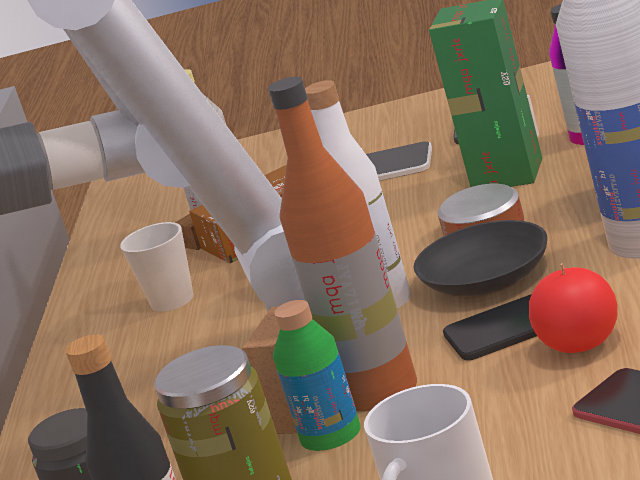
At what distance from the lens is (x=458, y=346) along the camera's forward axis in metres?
1.748

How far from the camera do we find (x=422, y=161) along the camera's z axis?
7.153 feet

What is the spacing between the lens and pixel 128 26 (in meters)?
1.653

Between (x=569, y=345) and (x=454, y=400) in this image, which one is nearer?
(x=454, y=400)

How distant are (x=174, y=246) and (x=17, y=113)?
0.511m

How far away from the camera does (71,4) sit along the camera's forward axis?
1.619 m

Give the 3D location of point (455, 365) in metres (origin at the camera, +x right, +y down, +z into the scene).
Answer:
(0.122, 0.113, 1.735)

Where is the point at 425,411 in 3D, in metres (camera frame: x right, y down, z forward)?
(0.083, 0.135, 1.519)

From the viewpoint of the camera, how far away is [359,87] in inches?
204.88

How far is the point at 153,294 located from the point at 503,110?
41.6 centimetres

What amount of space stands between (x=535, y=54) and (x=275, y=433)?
3.585m

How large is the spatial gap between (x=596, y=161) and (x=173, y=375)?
48.5 cm

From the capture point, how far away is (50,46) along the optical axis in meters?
6.442

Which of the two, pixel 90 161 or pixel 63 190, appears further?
pixel 63 190

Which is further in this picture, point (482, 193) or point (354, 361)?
point (482, 193)

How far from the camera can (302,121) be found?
5.311 feet

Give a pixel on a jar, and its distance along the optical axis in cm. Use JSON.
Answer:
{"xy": [60, 446], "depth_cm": 154.1}

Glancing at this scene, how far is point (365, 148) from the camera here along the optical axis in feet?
7.514
